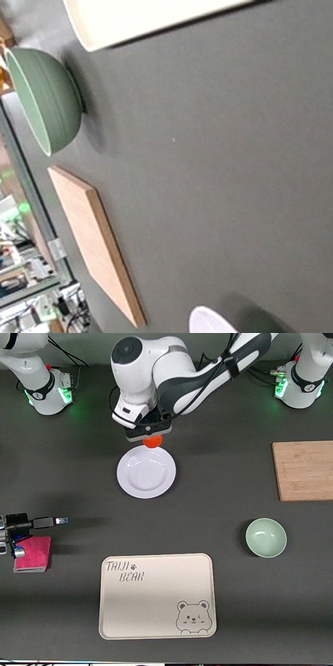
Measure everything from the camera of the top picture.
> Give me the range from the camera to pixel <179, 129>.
46 cm
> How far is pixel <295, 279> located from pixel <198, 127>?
13 cm
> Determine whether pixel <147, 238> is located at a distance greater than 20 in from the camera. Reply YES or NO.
YES
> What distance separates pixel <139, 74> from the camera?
50 cm
